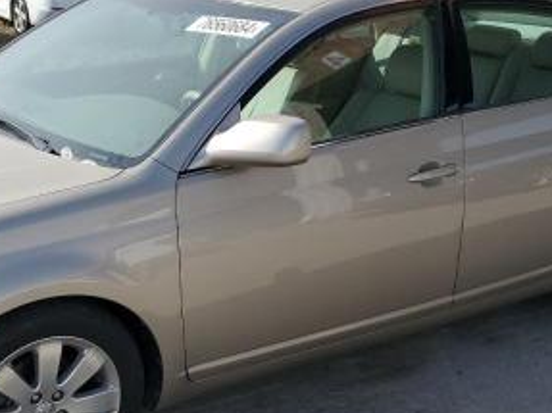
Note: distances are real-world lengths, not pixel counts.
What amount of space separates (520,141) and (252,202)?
1293mm

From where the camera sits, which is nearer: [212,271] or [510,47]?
[212,271]

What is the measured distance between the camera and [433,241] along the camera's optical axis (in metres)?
3.88

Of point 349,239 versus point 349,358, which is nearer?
point 349,239

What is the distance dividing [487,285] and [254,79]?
139cm

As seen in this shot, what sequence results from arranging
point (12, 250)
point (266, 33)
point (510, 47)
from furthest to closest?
point (510, 47)
point (266, 33)
point (12, 250)

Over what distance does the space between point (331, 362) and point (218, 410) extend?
64 cm

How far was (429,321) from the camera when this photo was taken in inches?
160

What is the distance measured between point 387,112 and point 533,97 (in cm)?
78

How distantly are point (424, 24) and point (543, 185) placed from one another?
2.70 feet

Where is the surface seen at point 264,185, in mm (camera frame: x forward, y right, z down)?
(3386, -39, -69)

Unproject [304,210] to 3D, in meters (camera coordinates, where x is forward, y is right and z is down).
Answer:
(3.47, 0.09, 0.01)

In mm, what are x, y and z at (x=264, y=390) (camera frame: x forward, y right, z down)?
(4011, -46, 721)

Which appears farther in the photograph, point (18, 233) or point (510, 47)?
point (510, 47)

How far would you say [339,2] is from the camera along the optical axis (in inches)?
147

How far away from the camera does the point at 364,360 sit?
4338 mm

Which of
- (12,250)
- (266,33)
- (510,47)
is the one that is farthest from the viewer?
(510,47)

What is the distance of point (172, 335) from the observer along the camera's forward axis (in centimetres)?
327

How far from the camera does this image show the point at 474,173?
394 centimetres

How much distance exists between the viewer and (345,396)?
13.2ft

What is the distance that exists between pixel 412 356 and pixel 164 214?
1.66 meters

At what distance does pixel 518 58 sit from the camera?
429cm

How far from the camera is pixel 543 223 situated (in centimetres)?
428
